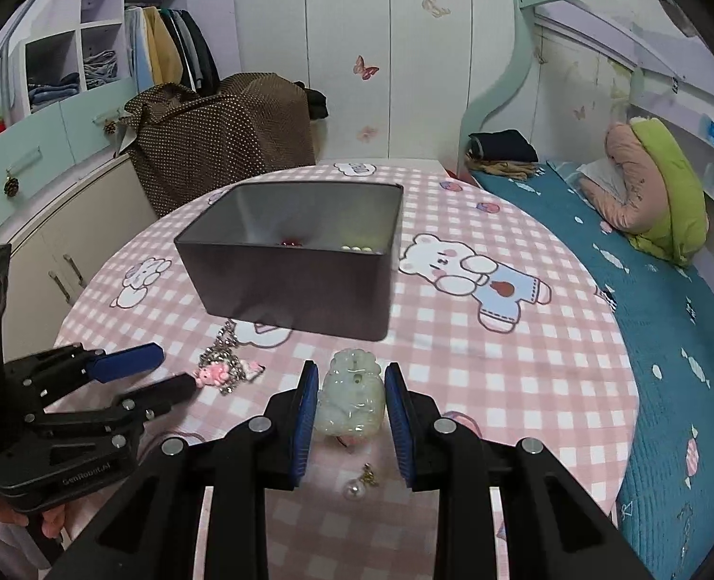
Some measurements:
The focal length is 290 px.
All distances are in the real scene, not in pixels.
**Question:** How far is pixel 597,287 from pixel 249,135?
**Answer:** 81.3 centimeters

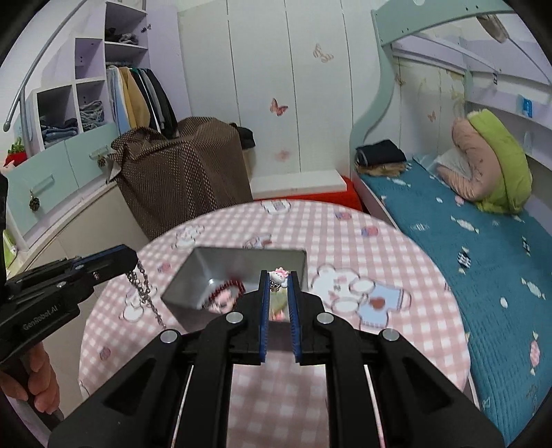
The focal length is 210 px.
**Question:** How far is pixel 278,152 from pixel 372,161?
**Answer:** 65.2 centimeters

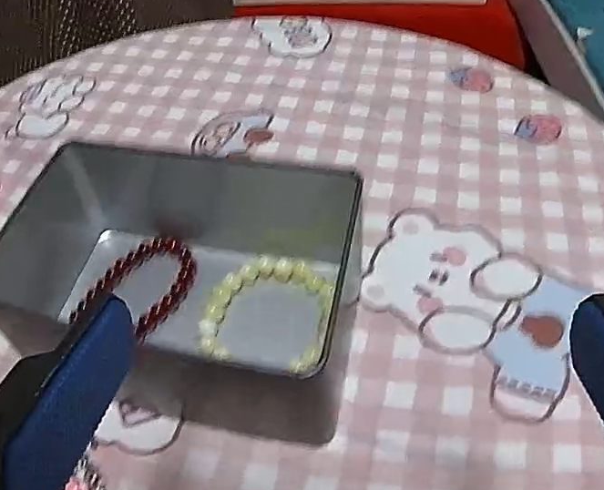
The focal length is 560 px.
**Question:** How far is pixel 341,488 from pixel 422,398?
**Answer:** 5.2 centimeters

